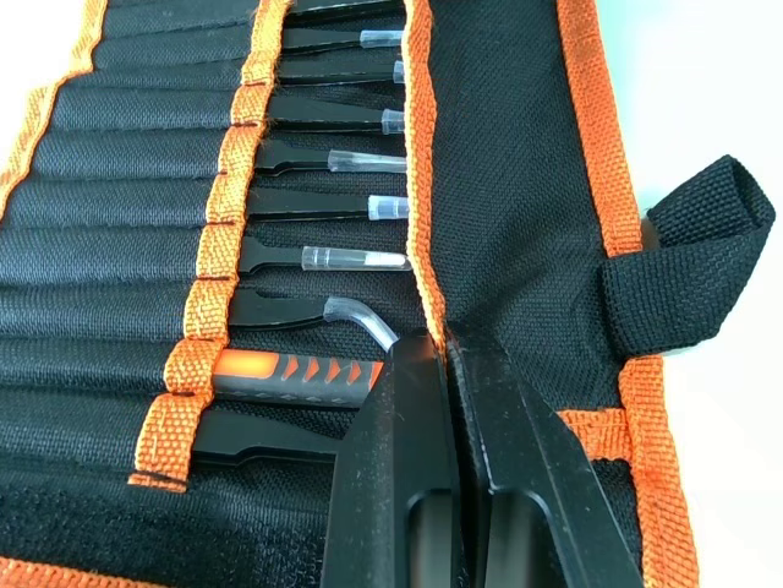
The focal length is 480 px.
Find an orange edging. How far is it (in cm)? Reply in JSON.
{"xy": [42, 98], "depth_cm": 14.4}
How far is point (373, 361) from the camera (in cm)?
9.7
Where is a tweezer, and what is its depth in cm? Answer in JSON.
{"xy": [278, 158], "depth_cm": 12.2}
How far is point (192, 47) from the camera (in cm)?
15.1
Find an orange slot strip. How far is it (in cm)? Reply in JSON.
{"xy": [669, 564], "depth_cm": 8.1}
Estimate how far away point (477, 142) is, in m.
0.119
